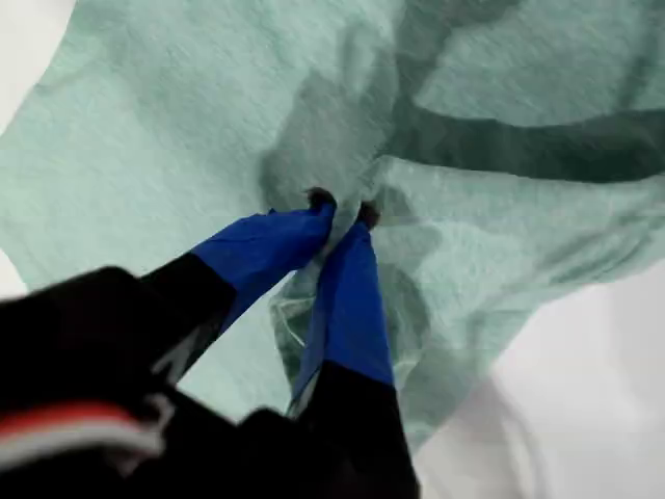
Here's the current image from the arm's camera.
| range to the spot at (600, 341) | 187 mm |
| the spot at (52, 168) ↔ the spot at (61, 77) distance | 52 mm |
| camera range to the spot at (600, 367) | 189 mm |
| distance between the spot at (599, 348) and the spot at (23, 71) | 307 mm |
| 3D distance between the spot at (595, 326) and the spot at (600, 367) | 16 mm |
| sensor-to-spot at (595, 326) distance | 186 mm |
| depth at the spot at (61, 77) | 264 mm |
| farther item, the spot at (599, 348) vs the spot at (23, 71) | the spot at (23, 71) |
